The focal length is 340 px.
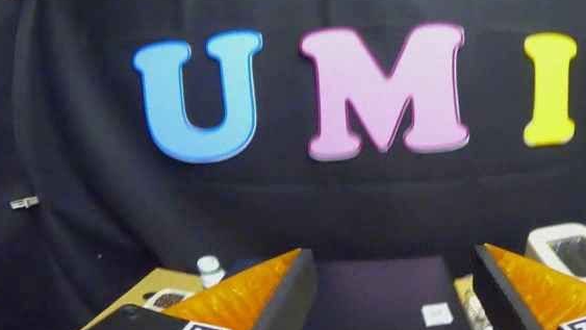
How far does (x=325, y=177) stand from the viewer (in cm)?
78.9

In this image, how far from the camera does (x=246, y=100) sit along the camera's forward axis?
0.769 metres

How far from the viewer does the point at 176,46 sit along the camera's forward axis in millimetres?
764

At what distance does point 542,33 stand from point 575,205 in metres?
0.559

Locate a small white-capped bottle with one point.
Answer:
(210, 269)

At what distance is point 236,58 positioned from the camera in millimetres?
748

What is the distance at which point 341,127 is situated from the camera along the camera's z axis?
2.457ft

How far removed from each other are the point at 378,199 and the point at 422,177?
11.8cm

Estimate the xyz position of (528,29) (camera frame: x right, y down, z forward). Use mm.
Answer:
(546, -365, 606)

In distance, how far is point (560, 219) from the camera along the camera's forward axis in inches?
28.34

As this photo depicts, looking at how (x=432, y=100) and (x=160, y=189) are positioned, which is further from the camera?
(x=160, y=189)

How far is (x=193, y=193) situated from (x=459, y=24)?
0.801 meters

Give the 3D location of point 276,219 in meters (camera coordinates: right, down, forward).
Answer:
(-0.046, 0.152, 0.838)

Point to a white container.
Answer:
(578, 255)

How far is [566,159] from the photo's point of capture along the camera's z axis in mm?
675

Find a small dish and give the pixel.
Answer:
(167, 299)

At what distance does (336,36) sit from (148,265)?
3.012ft

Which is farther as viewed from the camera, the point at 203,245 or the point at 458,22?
the point at 203,245

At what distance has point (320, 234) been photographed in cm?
83.0
